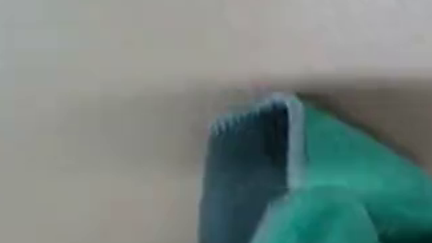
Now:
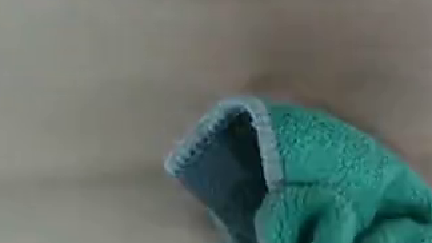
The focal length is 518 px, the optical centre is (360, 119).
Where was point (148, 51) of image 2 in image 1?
out of view
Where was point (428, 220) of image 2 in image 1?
moved
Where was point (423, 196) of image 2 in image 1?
moved
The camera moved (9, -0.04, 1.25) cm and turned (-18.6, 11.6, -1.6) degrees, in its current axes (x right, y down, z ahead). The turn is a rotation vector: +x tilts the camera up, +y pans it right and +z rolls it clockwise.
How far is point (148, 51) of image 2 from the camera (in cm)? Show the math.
Same point in image 1: out of view, so can't triangulate
Depth ≈ 17.3 cm
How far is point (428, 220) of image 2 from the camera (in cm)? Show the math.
Same point in image 1: it moved, so can't triangulate
Depth ≈ 15.0 cm
